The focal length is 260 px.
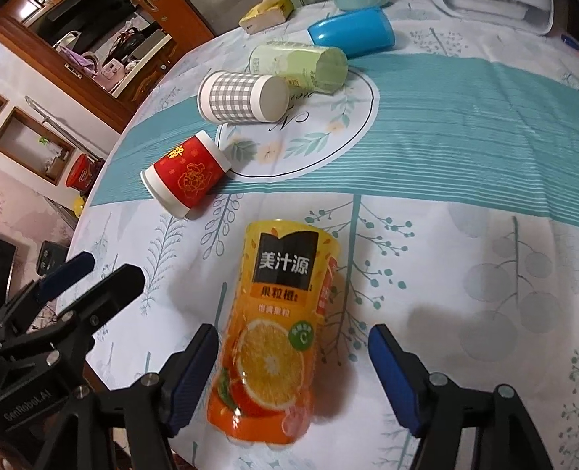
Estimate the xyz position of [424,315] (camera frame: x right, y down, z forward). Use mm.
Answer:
(86, 50, 142)

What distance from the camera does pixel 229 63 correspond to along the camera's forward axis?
0.425 metres

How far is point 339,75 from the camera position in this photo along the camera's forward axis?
9.65 inches

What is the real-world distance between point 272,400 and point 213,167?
209mm

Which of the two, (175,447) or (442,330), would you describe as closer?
(442,330)

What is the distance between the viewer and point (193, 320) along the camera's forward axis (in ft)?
0.700

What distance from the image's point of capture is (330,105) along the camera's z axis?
0.820 feet

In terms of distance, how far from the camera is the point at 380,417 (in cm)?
12.6

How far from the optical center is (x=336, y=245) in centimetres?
14.9

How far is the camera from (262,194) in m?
0.237

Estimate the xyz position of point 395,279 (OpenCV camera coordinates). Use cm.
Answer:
(7.1, 2.8, 16.0)

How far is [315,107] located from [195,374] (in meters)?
0.269

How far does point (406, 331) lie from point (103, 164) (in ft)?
5.349

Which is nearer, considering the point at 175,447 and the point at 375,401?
the point at 375,401

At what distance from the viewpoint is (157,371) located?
0.689ft

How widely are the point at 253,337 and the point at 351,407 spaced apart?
86mm

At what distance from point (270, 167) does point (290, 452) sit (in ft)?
0.813

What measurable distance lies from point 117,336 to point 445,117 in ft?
1.443

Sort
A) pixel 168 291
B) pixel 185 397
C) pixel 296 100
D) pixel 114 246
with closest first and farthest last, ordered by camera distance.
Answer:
pixel 185 397 < pixel 168 291 < pixel 296 100 < pixel 114 246

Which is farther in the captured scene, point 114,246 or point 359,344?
point 114,246

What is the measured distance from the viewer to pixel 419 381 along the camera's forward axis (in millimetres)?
70

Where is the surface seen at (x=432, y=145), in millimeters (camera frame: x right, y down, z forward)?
(120, -80, 186)

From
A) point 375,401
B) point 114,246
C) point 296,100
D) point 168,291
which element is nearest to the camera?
point 375,401
